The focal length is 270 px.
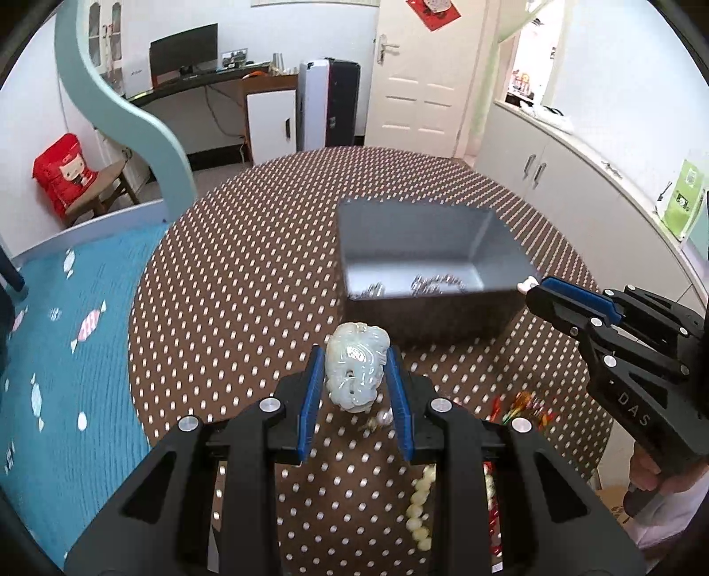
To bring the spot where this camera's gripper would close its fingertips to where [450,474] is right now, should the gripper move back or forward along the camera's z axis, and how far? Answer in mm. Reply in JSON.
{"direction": "back", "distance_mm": 80}

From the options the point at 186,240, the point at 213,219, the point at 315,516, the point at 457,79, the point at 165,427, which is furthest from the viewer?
the point at 457,79

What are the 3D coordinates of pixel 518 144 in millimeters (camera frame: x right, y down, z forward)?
(722, -622, 919)

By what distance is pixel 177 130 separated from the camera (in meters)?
1.554

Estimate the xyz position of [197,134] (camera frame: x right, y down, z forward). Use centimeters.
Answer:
(-123.9, -119.3, 165.0)

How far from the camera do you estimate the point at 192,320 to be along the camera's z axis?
20.1cm

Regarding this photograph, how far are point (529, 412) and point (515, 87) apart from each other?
6366mm

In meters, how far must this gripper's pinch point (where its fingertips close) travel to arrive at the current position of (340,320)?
0.087

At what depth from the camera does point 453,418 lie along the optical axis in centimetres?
7.1

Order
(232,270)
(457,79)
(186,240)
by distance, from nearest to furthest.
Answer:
(232,270) < (186,240) < (457,79)

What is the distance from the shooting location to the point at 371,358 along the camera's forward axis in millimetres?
123

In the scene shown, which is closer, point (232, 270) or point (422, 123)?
point (232, 270)

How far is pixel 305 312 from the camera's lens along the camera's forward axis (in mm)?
218

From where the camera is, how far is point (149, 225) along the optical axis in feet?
2.158

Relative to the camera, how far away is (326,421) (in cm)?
16.4

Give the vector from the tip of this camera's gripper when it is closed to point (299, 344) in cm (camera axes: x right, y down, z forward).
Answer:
(-4.1, 1.0, 6.8)

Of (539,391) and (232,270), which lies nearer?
(539,391)

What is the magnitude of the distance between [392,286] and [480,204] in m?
0.226

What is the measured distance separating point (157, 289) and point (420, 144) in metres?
2.362

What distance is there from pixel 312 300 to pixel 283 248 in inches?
2.78

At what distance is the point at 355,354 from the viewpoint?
0.401 ft

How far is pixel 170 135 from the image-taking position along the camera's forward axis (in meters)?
0.492

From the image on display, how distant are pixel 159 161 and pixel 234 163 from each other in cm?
159.7

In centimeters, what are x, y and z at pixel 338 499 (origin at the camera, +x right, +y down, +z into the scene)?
(-1.0, 13.1, 13.0)

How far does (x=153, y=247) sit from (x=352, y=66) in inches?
55.94

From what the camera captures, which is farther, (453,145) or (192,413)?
(453,145)

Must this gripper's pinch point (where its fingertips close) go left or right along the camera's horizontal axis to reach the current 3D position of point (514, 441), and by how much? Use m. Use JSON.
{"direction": "right", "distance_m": 0.045}
